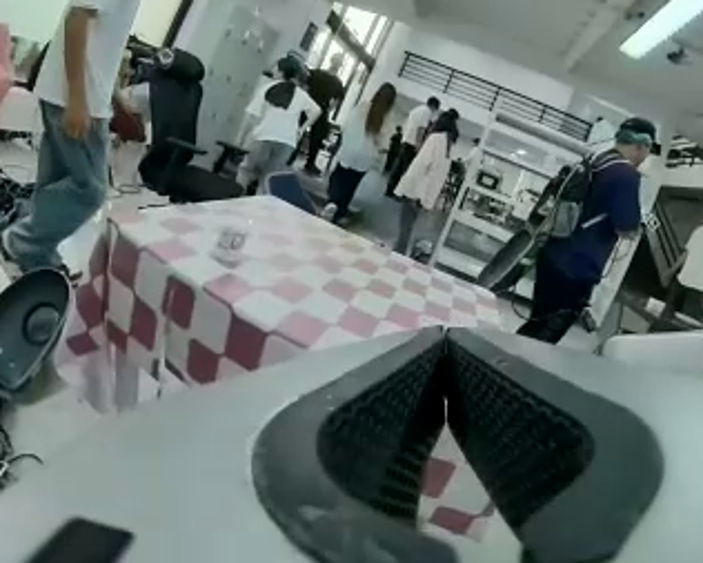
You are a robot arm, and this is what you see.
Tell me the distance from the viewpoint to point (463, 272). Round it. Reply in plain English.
Relative to the camera, point (463, 272) sits at a depth of 3.7 metres.

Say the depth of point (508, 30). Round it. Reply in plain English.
Point (508, 30) appears at a camera distance of 2.8 metres.

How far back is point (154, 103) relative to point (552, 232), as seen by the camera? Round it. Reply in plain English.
Point (154, 103) is more remote from the camera than point (552, 232) by 0.3 metres.

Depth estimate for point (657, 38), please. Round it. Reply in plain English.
Seen from the camera, point (657, 38) lies at a depth of 1.2 metres.

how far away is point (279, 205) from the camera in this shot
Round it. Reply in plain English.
Along the camera's viewing axis, point (279, 205) is 1.1 metres out.

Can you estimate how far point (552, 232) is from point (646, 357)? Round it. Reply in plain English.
Going straight from point (646, 357) to point (552, 232) covers 1.5 metres.

